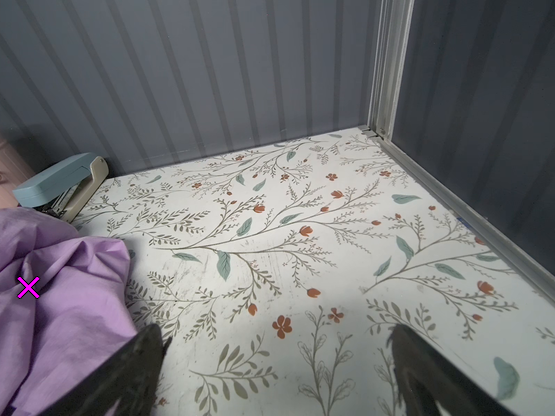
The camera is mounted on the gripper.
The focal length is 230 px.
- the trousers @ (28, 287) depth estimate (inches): 8.5
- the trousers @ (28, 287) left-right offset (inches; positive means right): -9.2
